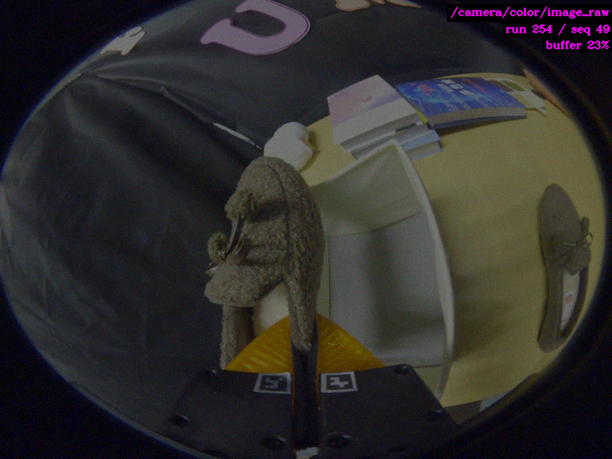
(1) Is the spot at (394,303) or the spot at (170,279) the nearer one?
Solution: The spot at (394,303)
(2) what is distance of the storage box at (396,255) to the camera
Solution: 10.5 inches
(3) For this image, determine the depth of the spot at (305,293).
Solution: 4.5 inches
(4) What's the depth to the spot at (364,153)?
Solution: 13.1 inches
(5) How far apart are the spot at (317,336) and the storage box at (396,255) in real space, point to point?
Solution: 8.0 inches
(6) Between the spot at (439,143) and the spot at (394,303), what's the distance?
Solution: 12.7 inches
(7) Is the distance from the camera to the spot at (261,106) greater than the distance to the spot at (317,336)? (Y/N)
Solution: Y
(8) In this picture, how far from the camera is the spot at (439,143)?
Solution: 11.5 inches
